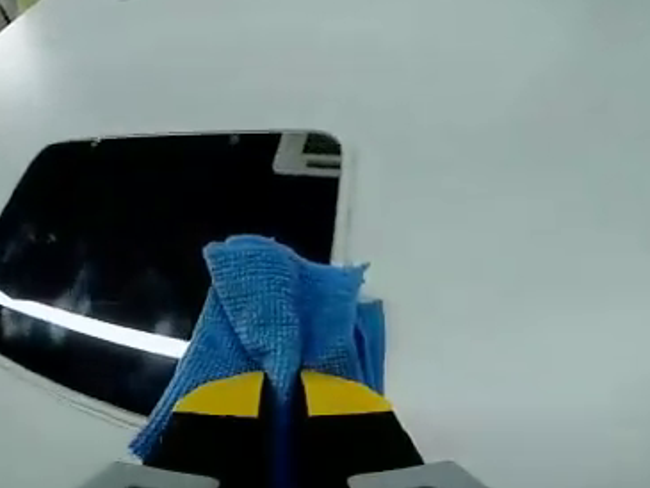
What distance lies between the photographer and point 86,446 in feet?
0.404

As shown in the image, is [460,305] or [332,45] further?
[332,45]

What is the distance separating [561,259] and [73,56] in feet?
1.624

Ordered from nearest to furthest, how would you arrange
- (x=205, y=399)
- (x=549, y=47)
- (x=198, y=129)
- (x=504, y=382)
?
1. (x=205, y=399)
2. (x=504, y=382)
3. (x=198, y=129)
4. (x=549, y=47)

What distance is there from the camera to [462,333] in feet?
0.480

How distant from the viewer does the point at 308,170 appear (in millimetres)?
189

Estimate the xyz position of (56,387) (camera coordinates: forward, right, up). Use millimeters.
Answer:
(134, -122, -73)

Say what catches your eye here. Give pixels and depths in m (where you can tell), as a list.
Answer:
- mirror (145, 234)
- blue cloth (273, 305): 0.116 m

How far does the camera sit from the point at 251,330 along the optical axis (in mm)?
113

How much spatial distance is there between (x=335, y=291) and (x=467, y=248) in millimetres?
76

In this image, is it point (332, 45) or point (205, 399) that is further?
point (332, 45)

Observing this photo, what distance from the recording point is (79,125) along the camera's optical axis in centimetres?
24.0

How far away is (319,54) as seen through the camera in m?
0.259

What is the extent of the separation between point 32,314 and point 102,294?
0.048 meters

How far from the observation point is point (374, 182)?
189mm

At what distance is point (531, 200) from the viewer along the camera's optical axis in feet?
0.582

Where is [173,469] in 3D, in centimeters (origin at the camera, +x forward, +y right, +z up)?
(6.2, -2.8, -4.7)

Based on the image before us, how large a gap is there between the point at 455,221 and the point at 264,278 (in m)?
0.101
